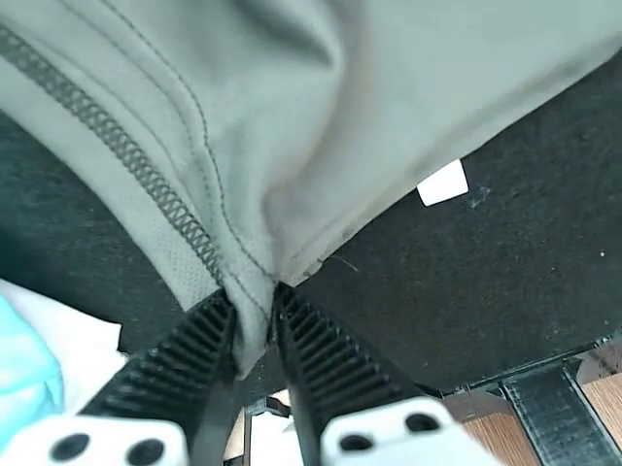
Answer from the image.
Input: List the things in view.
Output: Grey fabric, gripper fingers, white tag, dark surface, white and light-blue item, black strap, wood surface
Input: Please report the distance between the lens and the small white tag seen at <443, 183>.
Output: About 151 millimetres.
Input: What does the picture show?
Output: A gripper with black ribbed fingers pinches a piece of grey stitched fabric above a dark surface.
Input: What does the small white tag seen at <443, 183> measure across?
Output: About 16 millimetres.
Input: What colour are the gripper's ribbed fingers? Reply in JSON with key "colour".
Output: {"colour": "black"}
